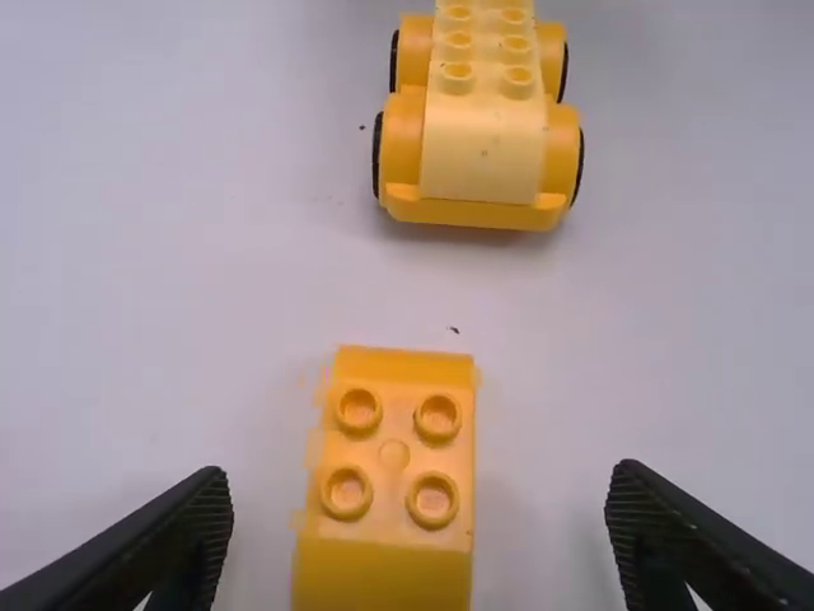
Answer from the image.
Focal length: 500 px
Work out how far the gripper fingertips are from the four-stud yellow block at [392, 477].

0.8 cm

